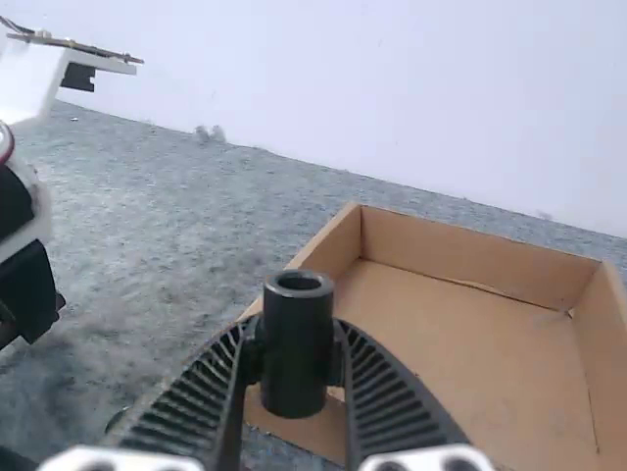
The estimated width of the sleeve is 1.9 centimeters.
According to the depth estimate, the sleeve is 11.1 centimeters from the camera.
